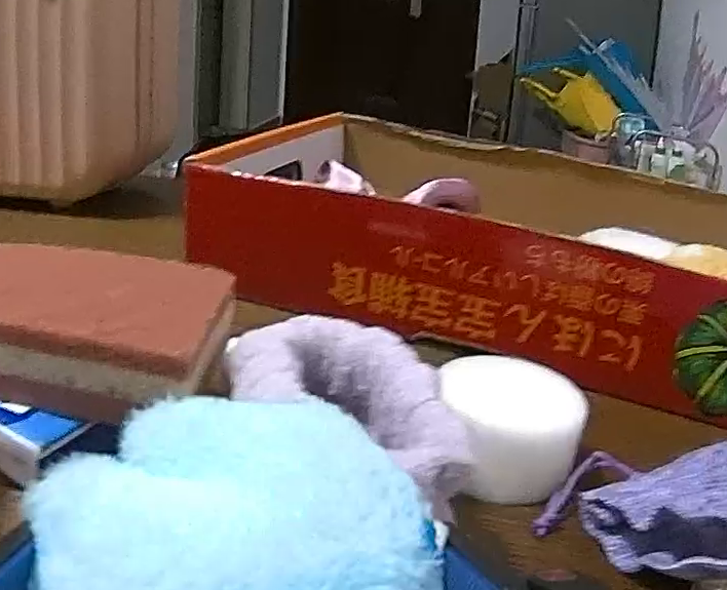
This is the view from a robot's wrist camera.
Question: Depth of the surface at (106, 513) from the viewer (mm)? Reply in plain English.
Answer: 115mm or so.

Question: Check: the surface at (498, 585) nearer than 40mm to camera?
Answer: No.

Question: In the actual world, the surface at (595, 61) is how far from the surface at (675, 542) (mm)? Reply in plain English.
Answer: Approximately 2461mm.

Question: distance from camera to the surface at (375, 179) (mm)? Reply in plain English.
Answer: 587mm, roughly.

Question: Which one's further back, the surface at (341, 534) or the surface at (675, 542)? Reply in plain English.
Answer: That would be the surface at (675, 542).

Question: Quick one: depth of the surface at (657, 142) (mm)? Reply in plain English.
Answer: Somewhere near 1850mm.

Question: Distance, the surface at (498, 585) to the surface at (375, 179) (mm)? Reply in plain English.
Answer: Roughly 503mm in a straight line.

